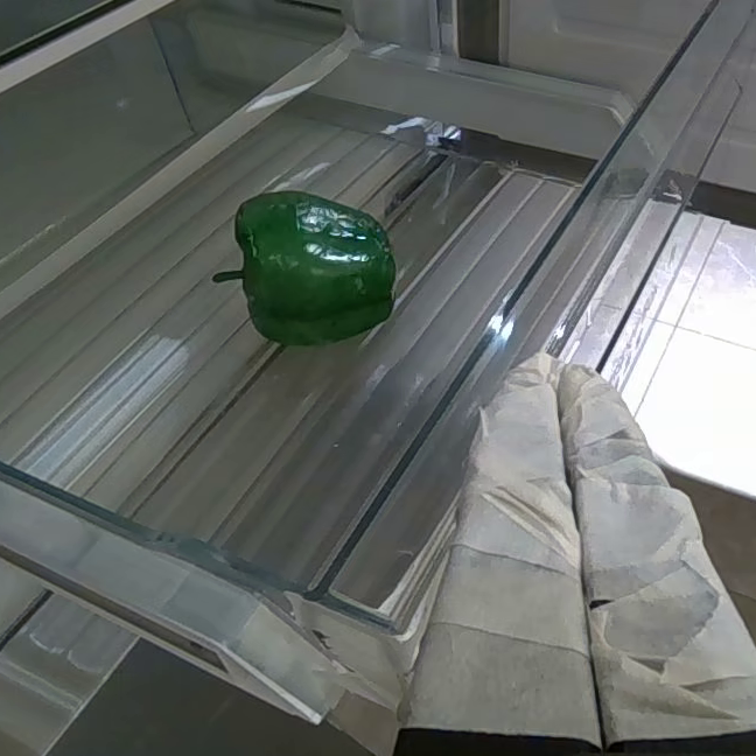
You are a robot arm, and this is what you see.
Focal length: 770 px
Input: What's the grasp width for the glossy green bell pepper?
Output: 8.2 centimetres
